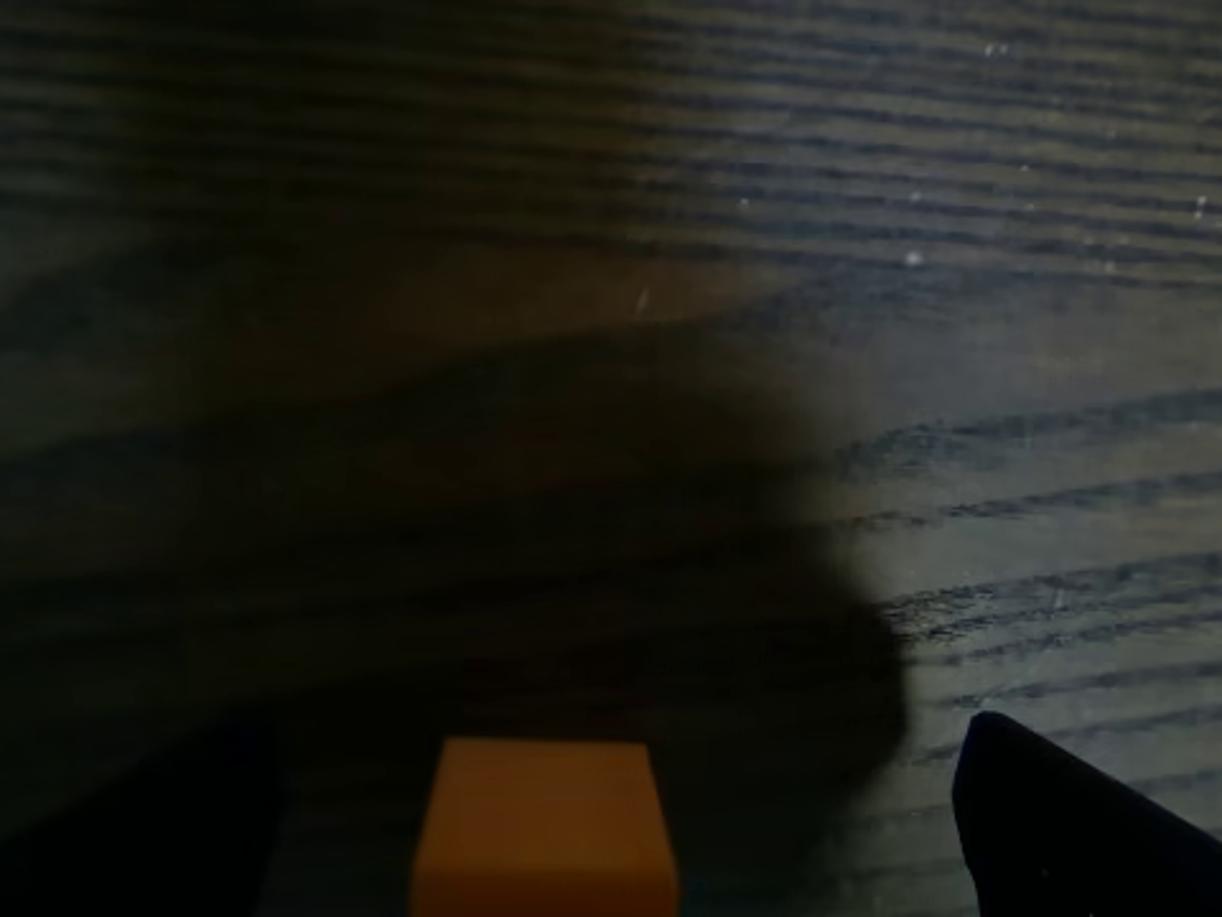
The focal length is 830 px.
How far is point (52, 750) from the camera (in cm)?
9.9
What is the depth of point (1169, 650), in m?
0.109
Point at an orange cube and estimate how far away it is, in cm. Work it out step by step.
Position in the image: (543, 821)
Opposite edges: (423, 827), (665, 827)
Size in the image = 665 - 423 = 242 px
True size ≈ 2.4 cm
Depth = focal length · true size / size in the image = 830 · 2.4 / 242 = 8.2 cm
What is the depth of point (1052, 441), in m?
0.103
